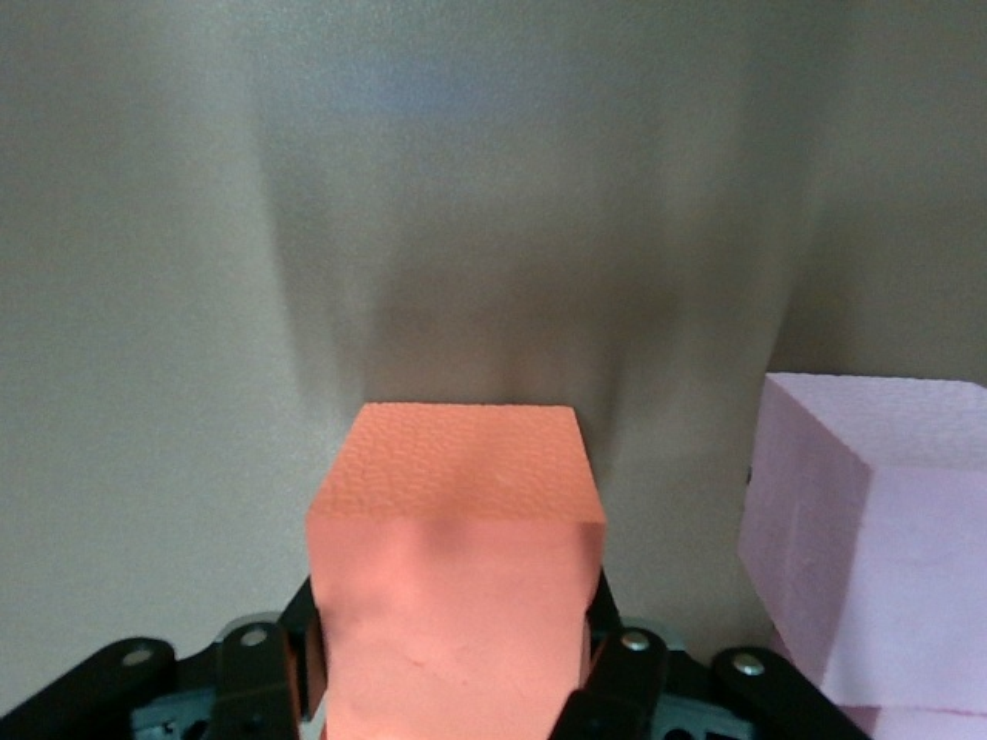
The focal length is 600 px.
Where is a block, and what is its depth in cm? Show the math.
Position in the image: (454, 523)
Opposite edges: (312, 571), (599, 571)
Apparent span = 599 - 312 = 287 px
Physical span ≈ 5.8 cm
Distance from the camera = focal length · physical span / apparent span = 600 · 5.8 / 287 = 12.1 cm
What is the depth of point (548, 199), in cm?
15.5
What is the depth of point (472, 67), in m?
0.144
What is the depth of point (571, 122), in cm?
14.9
